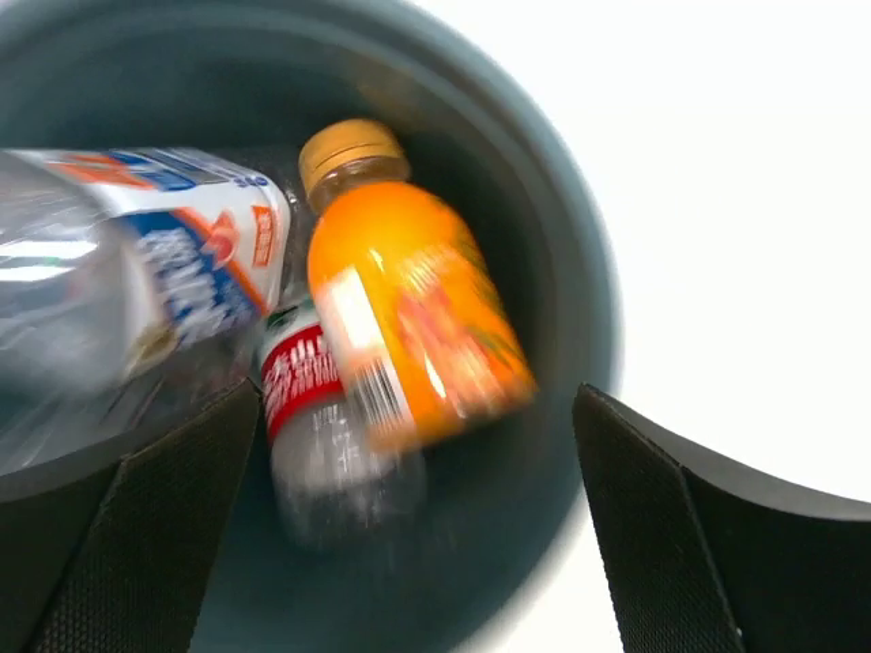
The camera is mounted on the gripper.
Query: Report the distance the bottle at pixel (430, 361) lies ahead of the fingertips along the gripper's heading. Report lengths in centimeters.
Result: 1.9 cm
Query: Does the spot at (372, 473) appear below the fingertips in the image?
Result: yes
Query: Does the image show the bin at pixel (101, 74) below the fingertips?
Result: no
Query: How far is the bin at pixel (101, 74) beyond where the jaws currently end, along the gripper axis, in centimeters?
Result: 8.5 cm
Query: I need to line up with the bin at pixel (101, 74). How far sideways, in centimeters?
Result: left 9.9 cm
